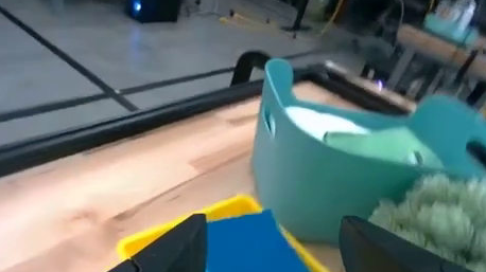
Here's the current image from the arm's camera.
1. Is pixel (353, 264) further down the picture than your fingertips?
Yes.
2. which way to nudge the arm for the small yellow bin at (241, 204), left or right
To line up with the small yellow bin, the gripper must shift left.
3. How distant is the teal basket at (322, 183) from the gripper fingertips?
The Euclidean distance from the gripper fingertips to the teal basket at (322, 183) is 18 cm.
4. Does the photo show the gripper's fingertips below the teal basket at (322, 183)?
Yes.
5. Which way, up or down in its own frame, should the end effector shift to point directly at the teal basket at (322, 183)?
For pointing at the teal basket at (322, 183), the required vertical shift in the gripper frame is down.
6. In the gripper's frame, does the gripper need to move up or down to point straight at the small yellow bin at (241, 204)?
To aim directly at the small yellow bin at (241, 204), the end effector must shift, in its own frame, down.
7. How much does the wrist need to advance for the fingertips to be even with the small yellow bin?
In the gripper's forward direction, the gap from the tips to the small yellow bin measures 16 cm.
